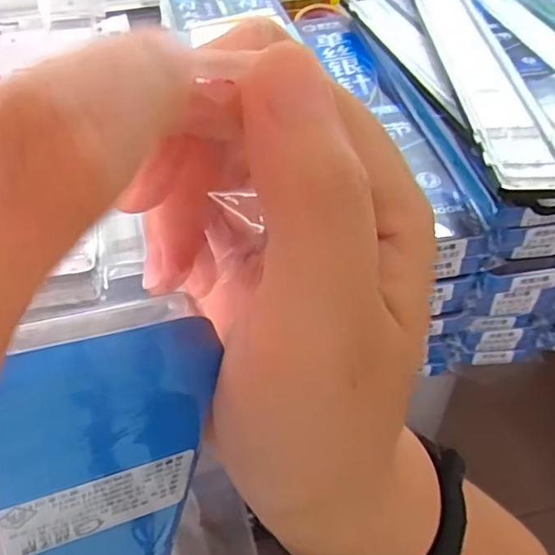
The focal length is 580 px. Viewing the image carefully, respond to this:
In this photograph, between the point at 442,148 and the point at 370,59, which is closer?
the point at 442,148

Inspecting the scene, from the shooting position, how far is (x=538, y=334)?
571mm

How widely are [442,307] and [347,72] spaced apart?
28.9 centimetres

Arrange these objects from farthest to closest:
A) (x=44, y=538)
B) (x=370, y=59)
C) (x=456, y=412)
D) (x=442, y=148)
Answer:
(x=456, y=412) → (x=370, y=59) → (x=442, y=148) → (x=44, y=538)

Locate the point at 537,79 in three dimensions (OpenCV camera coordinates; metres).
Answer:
(0.248, -0.190, 0.566)

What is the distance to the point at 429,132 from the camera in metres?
0.54

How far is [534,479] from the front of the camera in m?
1.31

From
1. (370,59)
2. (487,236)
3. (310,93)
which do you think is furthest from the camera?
(370,59)

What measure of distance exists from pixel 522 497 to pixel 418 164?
1.07 metres

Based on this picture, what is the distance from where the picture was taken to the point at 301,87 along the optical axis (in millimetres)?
97

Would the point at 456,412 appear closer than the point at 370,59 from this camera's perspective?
No

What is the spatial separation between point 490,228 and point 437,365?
0.598ft

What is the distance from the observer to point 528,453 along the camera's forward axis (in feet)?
4.25

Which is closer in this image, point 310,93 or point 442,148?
point 310,93

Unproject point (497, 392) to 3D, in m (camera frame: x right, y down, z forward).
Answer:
(0.464, 0.240, 1.299)

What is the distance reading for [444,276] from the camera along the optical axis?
19.56 inches

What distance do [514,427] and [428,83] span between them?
0.94 meters

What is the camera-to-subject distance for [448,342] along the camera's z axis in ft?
1.85

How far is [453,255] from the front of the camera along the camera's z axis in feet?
1.55

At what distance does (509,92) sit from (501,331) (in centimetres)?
21.6

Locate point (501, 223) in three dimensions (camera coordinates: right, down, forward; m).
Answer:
(0.171, -0.042, 0.460)

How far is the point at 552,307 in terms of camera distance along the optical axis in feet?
1.77

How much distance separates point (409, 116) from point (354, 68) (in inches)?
4.63
